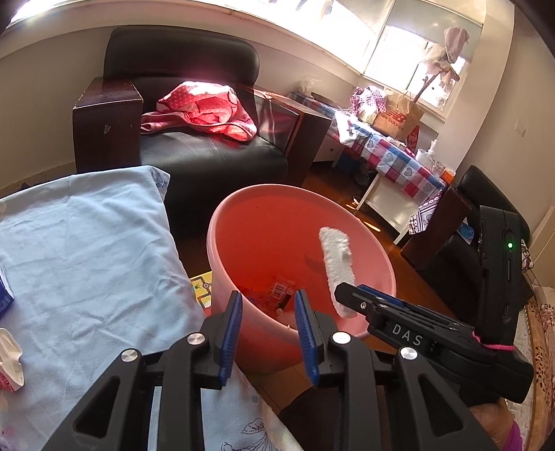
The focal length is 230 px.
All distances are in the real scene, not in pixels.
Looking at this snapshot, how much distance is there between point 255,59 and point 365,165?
1328 mm

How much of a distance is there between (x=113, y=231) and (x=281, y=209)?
227 millimetres

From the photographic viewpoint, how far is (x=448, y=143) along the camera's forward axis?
129.0cm

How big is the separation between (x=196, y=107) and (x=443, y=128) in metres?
1.736

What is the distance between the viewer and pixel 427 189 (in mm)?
1089

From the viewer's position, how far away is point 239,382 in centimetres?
14.5

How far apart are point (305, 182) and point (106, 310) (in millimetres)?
1490

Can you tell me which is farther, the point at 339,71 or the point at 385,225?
the point at 339,71

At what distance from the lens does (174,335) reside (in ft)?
0.491

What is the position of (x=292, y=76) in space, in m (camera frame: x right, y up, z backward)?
(0.123, 1.146, -1.461)

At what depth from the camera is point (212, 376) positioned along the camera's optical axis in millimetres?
61

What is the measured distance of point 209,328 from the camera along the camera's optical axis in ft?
0.280

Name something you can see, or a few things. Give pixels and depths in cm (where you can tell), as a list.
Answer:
- blue-clothed table [74, 241]
- pink basin [235, 226]: 27.3 cm
- crumpled red-and-white paper cup [1, 358]
- black armchair [198, 146]: 67.4 cm

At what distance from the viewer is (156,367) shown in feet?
0.200

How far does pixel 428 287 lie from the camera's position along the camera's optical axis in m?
1.126

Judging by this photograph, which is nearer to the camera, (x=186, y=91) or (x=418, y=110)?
(x=186, y=91)

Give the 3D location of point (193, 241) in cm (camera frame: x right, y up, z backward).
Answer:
(-31.1, -5.7, -78.9)
